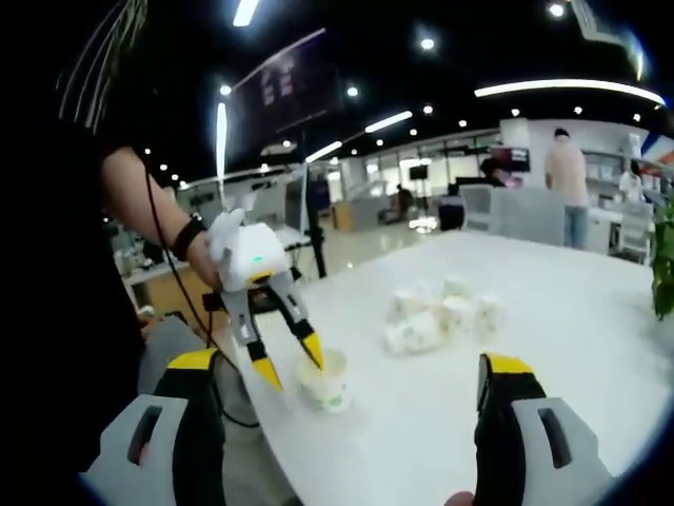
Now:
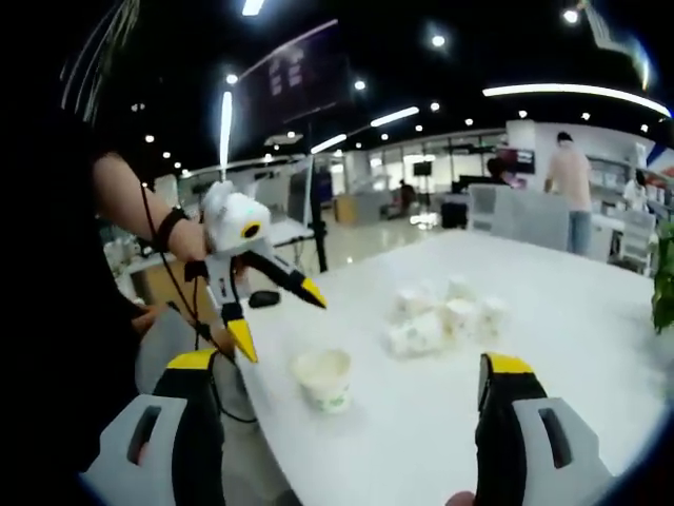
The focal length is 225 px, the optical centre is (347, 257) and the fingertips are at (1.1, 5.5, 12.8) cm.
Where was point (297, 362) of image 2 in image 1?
[296, 363]
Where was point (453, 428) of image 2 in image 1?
[450, 423]
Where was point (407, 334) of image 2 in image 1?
[404, 333]
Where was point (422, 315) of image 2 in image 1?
[418, 314]
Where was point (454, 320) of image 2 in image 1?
[450, 318]
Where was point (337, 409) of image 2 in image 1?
[336, 409]
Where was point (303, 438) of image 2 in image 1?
[304, 438]
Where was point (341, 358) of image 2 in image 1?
[338, 358]
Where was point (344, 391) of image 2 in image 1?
[342, 390]
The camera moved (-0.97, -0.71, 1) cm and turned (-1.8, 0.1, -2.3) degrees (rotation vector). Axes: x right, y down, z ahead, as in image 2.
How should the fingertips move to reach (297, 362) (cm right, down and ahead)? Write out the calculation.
Same point in image 1: (296, 363)
Lens distortion: too large to triangulate
Estimated depth ≈ 26.2 cm
Right of the camera ≈ -6.5 cm
Down from the camera ≈ 13.5 cm
Offset = (right, down, depth) − fingertips = (-6.5, 13.5, 26.2) − (1.1, 5.5, 12.8) = (-7.6, 8.0, 13.4) cm
Between the fingers? no
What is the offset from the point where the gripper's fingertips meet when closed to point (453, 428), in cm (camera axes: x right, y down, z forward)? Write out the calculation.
Same point in image 1: (450, 423)
Lens distortion: too large to triangulate
Estimated depth ≈ 20.1 cm
Right of the camera ≈ 13.6 cm
Down from the camera ≈ 22.1 cm
Offset = (right, down, depth) − fingertips = (13.6, 22.1, 20.1) − (1.1, 5.5, 12.8) = (12.5, 16.6, 7.3) cm
Between the fingers? no
